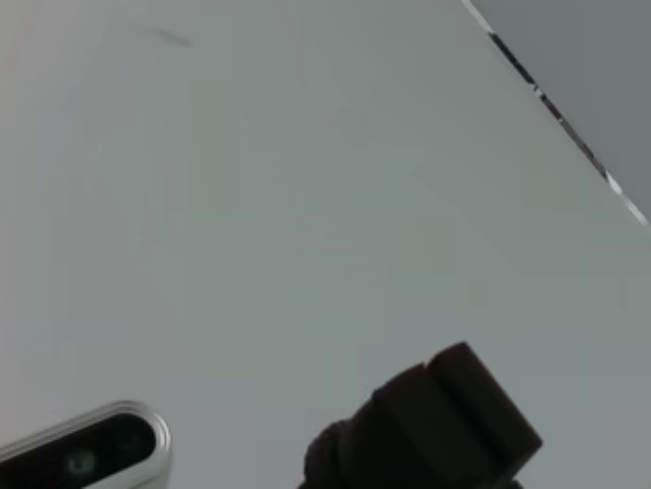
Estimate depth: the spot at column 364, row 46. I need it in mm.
790 mm.
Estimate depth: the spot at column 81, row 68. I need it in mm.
759 mm.
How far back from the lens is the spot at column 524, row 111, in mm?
808 mm.
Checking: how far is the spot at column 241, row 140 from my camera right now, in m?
0.773 m.
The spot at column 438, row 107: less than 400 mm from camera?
No.
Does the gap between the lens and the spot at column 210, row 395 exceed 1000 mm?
No.
